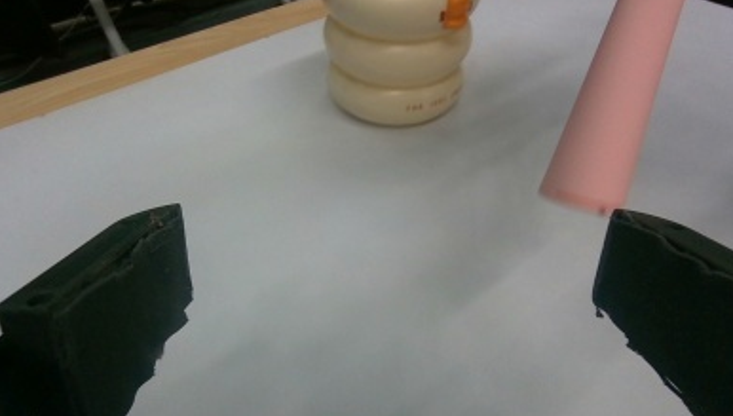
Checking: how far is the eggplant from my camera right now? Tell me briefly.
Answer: I can't spot any eggplant.
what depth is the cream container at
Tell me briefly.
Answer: Roughly 26.0 cm.
